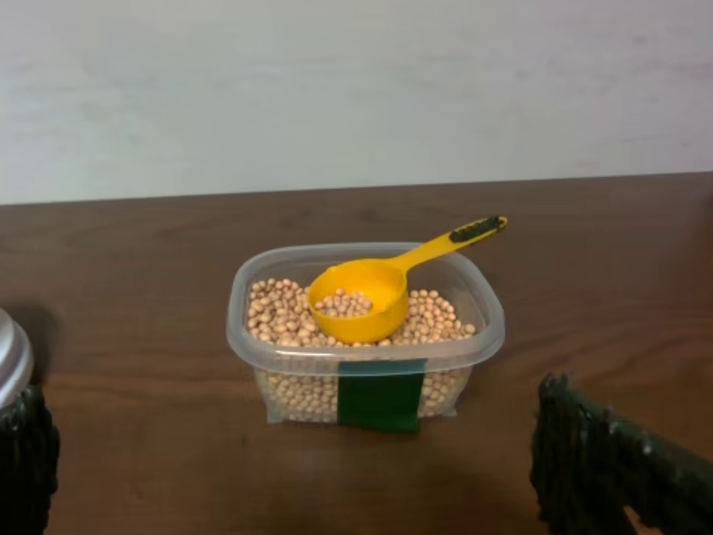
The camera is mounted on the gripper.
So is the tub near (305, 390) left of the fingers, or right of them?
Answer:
Right
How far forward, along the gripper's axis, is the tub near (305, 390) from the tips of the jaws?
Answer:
About 0.150 metres
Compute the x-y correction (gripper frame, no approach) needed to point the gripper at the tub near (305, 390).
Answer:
0.010 metres to the right, 0.109 metres down
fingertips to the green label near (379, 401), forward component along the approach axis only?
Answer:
About 0.148 metres
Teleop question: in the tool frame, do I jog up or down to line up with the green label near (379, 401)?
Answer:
Down
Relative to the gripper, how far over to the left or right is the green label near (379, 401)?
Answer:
0.053 metres to the right
